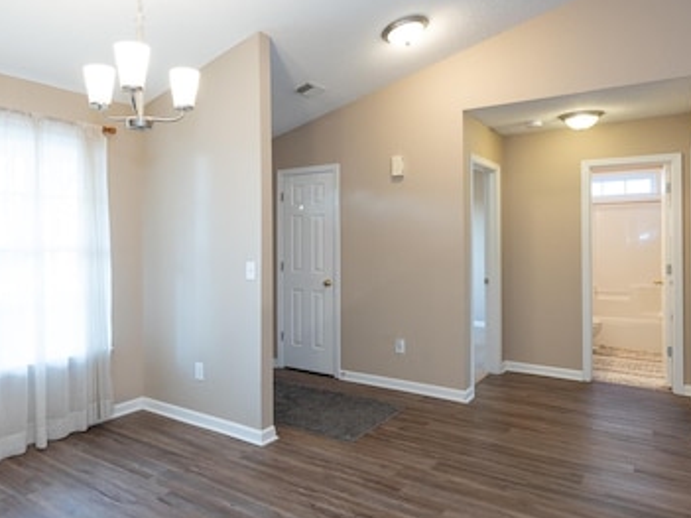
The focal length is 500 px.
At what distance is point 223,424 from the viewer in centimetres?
364

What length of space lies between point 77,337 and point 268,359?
1.41 m

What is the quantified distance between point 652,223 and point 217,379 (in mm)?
6497

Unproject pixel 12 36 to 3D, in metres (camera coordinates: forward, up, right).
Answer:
(2.65, 1.33, -1.99)

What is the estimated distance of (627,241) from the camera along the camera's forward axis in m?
7.73

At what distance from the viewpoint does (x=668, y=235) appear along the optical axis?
17.5 feet

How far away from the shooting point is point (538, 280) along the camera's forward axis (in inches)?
221

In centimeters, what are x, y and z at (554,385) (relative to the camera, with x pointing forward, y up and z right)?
(530, -118, 190)

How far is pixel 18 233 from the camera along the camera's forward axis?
3040 mm

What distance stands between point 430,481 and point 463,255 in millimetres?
1991

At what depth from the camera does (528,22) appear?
4.15 meters

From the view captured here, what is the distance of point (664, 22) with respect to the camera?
3.79 m

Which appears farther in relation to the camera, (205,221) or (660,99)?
(660,99)

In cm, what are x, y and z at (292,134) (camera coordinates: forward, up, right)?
(534, 134, -61)

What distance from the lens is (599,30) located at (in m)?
3.96

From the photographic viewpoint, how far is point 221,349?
143 inches

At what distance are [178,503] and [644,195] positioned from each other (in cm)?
723

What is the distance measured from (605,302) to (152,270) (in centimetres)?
628

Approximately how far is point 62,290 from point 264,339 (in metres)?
1.50

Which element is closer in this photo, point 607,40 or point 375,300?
point 607,40

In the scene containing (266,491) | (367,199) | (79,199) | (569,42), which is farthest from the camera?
(367,199)

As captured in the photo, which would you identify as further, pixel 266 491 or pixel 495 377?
pixel 495 377

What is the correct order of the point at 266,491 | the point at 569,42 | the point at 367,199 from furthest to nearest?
1. the point at 367,199
2. the point at 569,42
3. the point at 266,491
